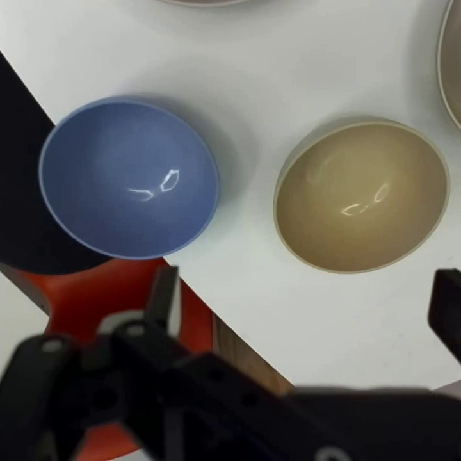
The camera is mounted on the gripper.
Toward which side of the frame must the blue bowl near (128, 179) be moved to get to the tan bowl near (361, 198)? Say left or right. Return JSON.
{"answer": "right"}
With the gripper camera view in mind, would the blue bowl near (128, 179) be narrower than 2 inches? Return JSON.
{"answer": false}
